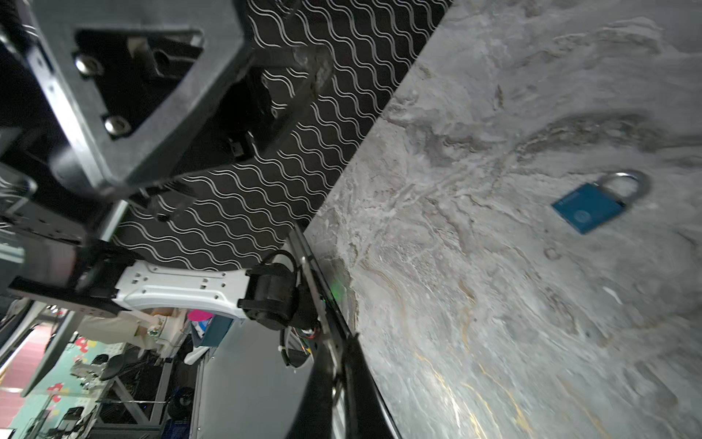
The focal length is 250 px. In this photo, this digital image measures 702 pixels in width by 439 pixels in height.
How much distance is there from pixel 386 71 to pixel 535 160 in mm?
484

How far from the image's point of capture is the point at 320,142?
66.3cm

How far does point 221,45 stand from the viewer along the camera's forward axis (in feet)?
0.267

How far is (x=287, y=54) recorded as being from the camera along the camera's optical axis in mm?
141

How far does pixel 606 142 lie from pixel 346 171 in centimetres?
46.0

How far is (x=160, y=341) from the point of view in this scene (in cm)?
110.7

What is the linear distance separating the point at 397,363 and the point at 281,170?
0.495 metres

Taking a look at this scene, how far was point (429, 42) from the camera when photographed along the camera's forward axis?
1.942 ft

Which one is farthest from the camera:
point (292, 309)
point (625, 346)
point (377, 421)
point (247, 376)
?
point (247, 376)

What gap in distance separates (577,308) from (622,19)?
32.1 cm

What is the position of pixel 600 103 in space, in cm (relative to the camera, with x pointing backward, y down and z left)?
(-26.8, -11.2, -28.6)

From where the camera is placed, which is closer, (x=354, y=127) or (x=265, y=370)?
(x=265, y=370)

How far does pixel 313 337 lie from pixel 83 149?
41.4 centimetres

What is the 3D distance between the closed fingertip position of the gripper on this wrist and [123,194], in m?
0.108

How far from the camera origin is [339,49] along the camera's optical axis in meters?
0.595

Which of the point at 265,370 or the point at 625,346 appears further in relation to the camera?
the point at 265,370

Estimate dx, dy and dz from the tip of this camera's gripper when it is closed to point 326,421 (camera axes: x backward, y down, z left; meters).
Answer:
(0.035, -0.003, 0.002)

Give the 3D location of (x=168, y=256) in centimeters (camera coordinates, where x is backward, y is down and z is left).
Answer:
(-62.0, 10.1, 43.0)

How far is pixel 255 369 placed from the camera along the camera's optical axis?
1.805 feet

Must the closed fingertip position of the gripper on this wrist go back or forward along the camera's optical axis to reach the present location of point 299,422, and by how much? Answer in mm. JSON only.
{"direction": "back", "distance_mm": 36}

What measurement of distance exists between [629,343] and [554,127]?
0.220m

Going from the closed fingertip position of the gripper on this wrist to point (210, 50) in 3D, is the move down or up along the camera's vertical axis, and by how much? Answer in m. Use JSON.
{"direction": "up", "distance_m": 0.102}

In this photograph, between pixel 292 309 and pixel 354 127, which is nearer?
pixel 292 309

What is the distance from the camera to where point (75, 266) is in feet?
0.859

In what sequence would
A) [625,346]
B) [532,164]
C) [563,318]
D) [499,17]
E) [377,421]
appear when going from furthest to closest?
[499,17] → [532,164] → [563,318] → [625,346] → [377,421]

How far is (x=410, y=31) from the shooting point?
0.645 meters

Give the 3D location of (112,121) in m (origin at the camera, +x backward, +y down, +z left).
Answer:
(-0.095, -0.033, 0.087)
